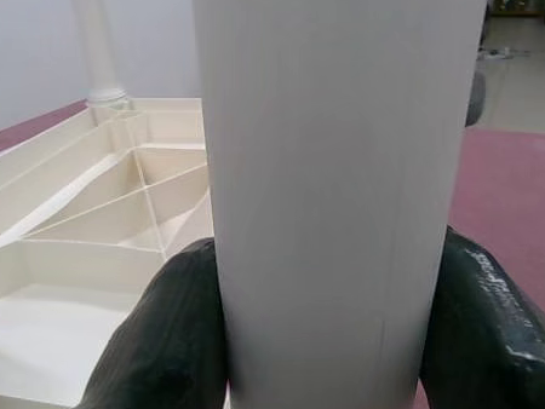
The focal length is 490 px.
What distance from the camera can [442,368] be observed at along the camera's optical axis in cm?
7.2

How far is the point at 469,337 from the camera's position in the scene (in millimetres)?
64

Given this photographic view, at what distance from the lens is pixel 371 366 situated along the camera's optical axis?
0.233 feet

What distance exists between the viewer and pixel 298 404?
2.97 inches

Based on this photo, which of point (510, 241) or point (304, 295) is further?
point (510, 241)

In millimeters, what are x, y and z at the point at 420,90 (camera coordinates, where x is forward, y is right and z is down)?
(58, 17, -13)

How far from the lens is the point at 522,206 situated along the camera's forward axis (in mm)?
398

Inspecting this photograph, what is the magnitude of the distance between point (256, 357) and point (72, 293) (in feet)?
0.812

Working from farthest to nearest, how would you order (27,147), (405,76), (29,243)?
(27,147), (29,243), (405,76)

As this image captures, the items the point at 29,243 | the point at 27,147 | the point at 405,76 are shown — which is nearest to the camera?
the point at 405,76

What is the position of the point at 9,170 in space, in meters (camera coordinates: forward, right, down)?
(0.367, -0.197, -0.026)

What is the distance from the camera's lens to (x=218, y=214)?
0.070 metres

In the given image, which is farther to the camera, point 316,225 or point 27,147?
point 27,147

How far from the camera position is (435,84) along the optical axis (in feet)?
0.190

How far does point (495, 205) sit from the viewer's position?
40.2cm

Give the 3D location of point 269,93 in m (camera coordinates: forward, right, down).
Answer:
(0.058, 0.000, -0.013)

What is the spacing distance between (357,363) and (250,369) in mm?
18

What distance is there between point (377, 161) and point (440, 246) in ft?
0.061

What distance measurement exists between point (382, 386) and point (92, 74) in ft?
1.547

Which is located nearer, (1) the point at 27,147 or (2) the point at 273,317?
(2) the point at 273,317

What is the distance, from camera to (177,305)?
6.9 centimetres

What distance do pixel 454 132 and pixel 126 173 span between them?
36.3 cm
